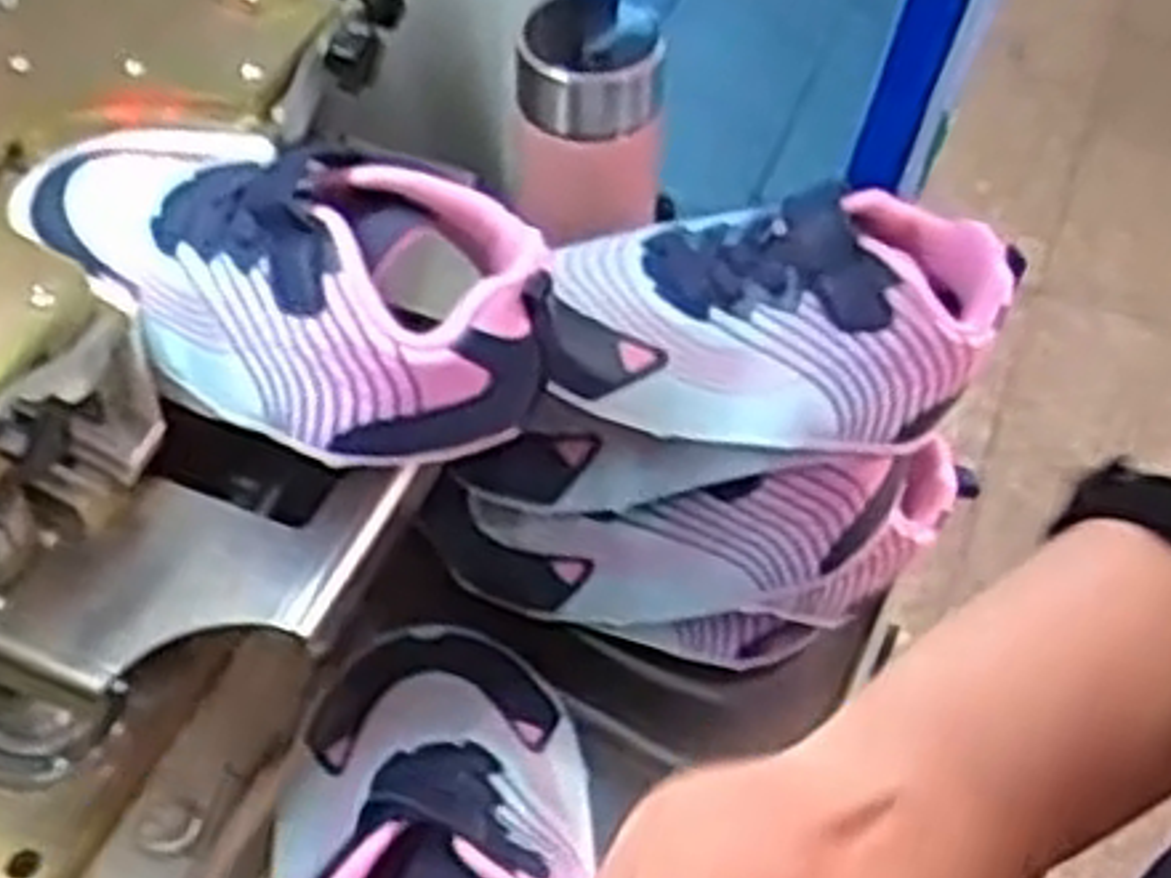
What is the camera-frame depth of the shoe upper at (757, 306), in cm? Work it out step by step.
Opposite edges: (551, 285), (1015, 300)
Physical span parallel to the image plane ~ 18.6 cm
Span in the image = sqrt((1015 - 551)**2 + (300 - 285)**2) = 464 px
Focal length ~ 1630 px
Distance = focal length * physical span / span in the image = 1630 * 18.6 / 464 = 65.3 cm
